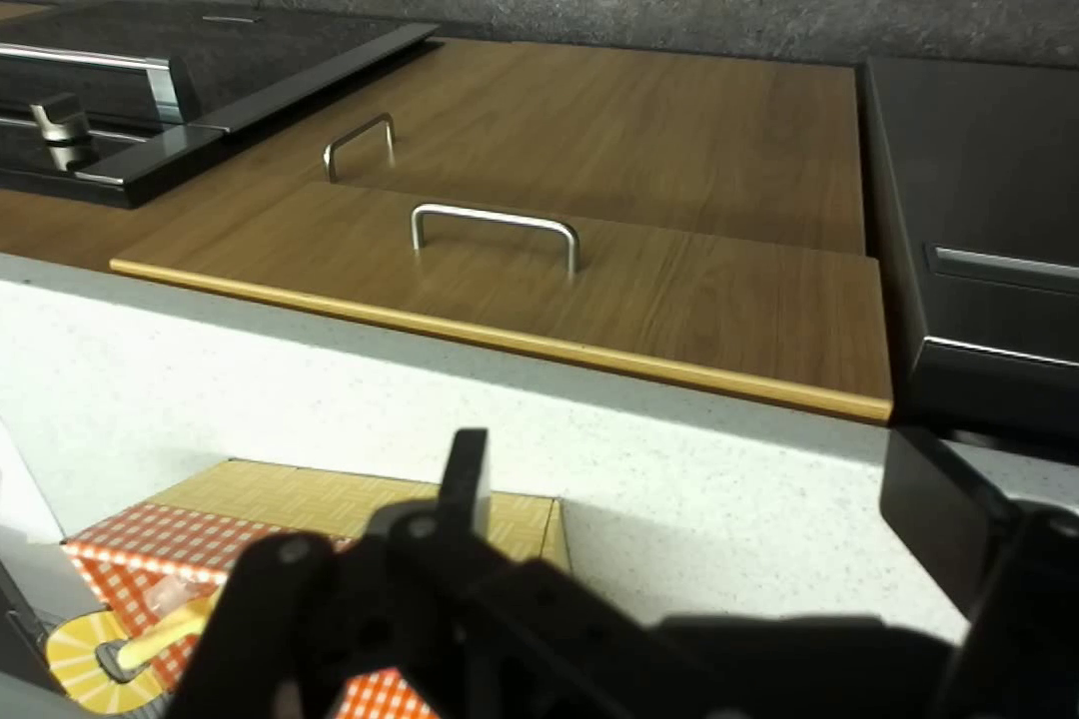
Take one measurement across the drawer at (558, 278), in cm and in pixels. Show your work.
True size ≈ 41.5 cm
Opposite edges: (249, 218), (885, 342)
Size in pixels = √((885 − 249)² + (342 − 218)²) = 648 px
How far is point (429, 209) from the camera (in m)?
0.468
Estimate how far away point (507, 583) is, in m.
0.095
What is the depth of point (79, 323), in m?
0.433
